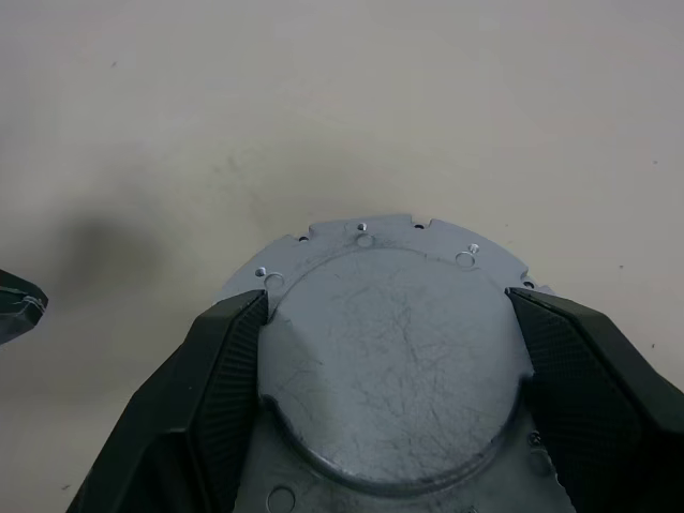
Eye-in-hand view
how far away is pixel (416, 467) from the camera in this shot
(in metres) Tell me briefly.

Pixel (416, 467) has a depth from the camera of 0.073 metres.

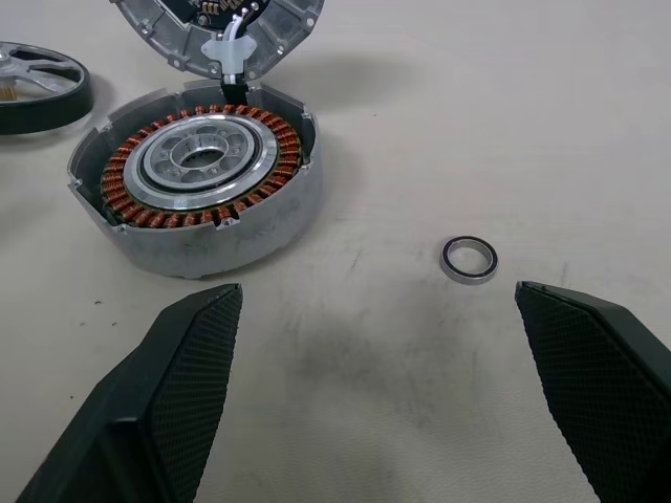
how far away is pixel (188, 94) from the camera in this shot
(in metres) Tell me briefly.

Pixel (188, 94) has a depth from the camera of 0.187 metres.

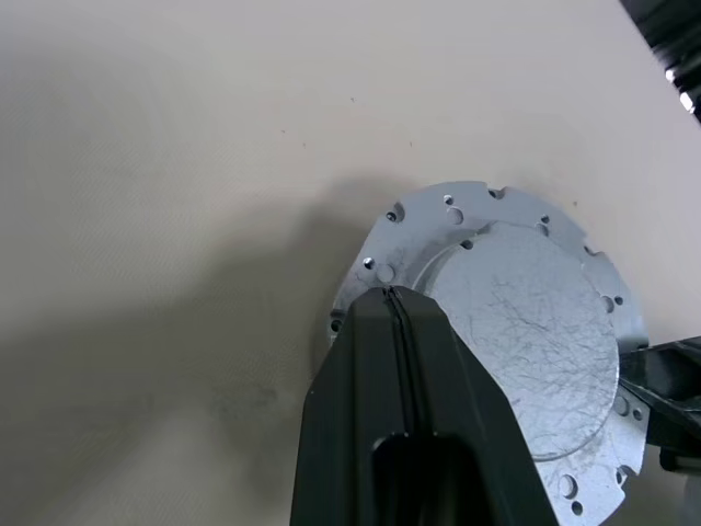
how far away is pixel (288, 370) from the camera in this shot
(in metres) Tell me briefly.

Pixel (288, 370) has a depth from the camera of 0.127 metres.

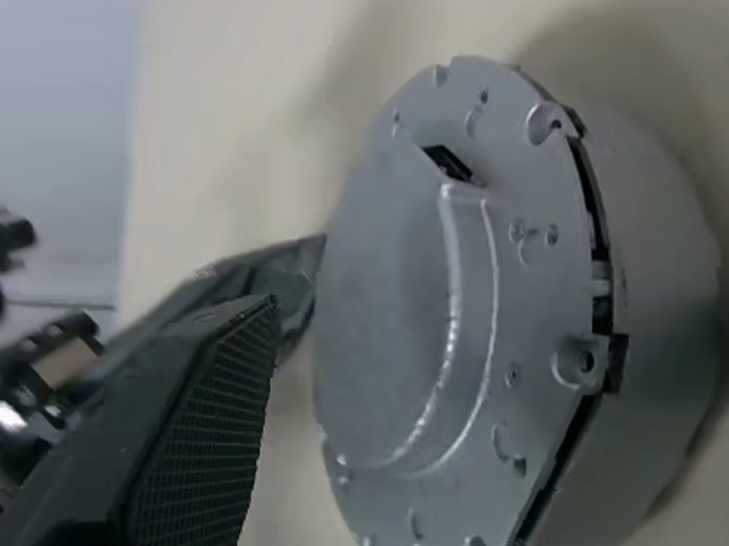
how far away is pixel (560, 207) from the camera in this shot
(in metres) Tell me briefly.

Pixel (560, 207) has a depth from the camera of 0.091 metres.

